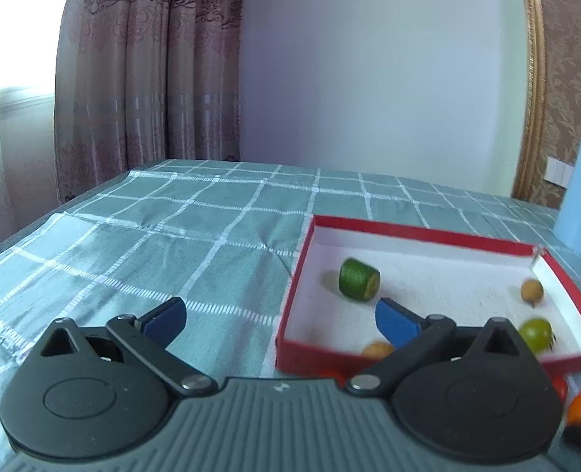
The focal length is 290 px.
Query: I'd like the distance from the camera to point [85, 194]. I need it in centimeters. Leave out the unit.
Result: 45
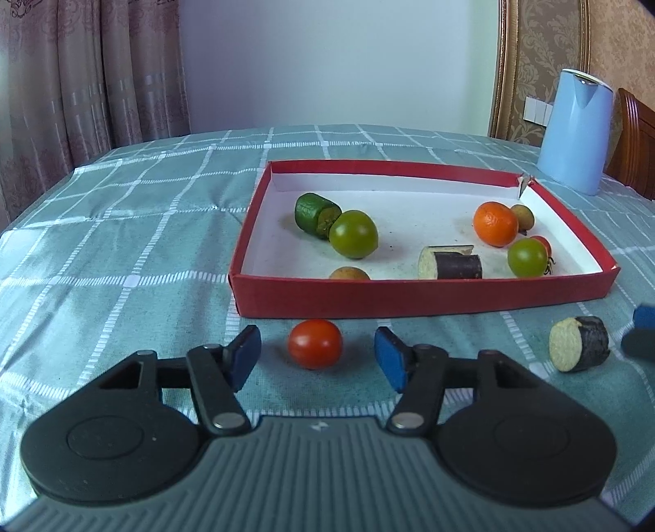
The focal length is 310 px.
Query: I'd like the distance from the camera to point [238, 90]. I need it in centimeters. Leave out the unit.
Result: 107
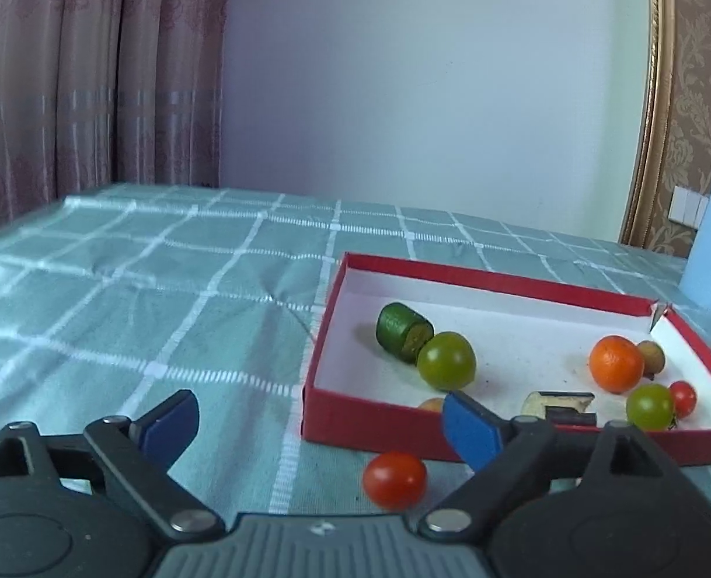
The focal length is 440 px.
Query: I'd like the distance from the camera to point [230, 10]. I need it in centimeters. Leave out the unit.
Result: 112
